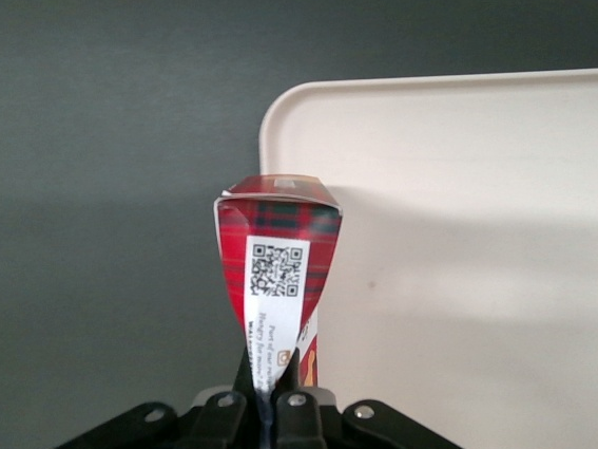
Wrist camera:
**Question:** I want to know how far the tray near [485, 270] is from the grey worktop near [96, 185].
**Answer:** approximately 10.6 inches

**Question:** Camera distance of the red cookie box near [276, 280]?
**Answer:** approximately 5.0 inches

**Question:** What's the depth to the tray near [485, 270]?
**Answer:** approximately 10.3 inches

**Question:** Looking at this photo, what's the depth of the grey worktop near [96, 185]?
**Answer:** approximately 11.4 inches

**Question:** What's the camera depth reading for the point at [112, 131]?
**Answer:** approximately 11.1 inches

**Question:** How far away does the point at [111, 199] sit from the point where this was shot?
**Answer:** approximately 11.4 inches

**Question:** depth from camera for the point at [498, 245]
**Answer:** approximately 10.1 inches

